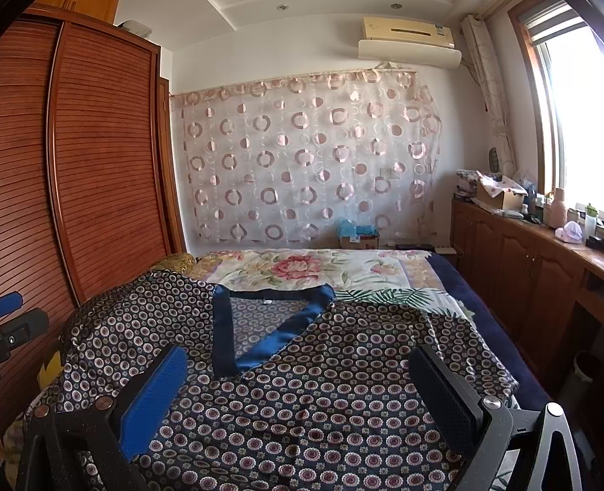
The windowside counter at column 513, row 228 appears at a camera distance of 127.2 centimetres.
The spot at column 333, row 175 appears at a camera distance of 220.8 centimetres.
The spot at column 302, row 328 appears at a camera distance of 41.9 centimetres.
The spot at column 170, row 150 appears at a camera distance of 225.2 centimetres.
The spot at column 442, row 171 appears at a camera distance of 204.8 centimetres.
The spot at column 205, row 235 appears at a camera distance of 248.6 centimetres.
